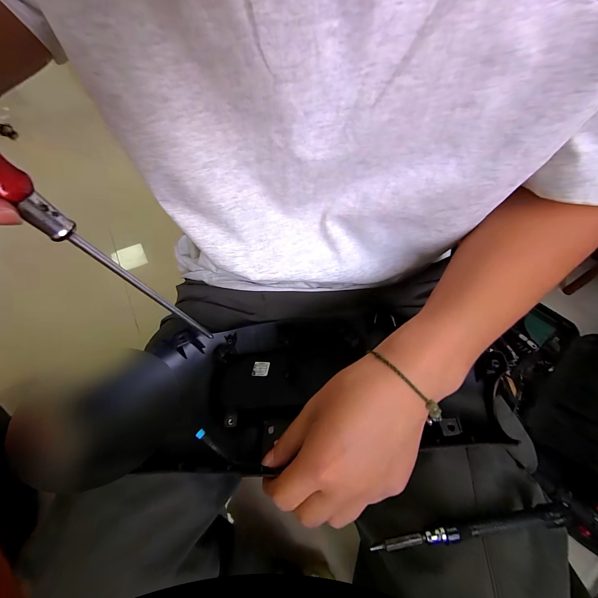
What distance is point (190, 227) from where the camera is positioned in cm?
23.7

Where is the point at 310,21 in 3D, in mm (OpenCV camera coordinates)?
(6, -134, 132)

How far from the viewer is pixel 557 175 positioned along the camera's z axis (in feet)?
0.57

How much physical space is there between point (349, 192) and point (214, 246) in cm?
12.3

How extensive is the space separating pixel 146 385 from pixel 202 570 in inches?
7.40

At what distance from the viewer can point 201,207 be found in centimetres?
22.3

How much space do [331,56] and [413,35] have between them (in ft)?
0.13

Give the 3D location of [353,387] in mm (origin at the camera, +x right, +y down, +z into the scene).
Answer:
(36, 59, 181)

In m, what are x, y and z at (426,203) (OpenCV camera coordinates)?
(0.095, -0.071, 0.203)

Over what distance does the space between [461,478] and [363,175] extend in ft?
0.83

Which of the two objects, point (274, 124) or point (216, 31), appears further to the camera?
point (274, 124)

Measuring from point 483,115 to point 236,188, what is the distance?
0.17 metres

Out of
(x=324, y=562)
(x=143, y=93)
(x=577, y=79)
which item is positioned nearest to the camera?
(x=577, y=79)

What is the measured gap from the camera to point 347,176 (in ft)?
0.66

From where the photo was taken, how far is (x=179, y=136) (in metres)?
0.19

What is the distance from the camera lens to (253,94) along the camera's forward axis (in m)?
0.16

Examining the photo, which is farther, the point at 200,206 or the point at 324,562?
the point at 324,562

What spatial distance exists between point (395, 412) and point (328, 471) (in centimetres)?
5.5

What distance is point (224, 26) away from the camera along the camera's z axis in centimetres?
14.0

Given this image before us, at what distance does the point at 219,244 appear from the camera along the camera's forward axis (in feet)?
0.79

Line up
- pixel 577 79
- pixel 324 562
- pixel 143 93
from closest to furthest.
pixel 577 79, pixel 143 93, pixel 324 562

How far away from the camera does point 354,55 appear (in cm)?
14.1
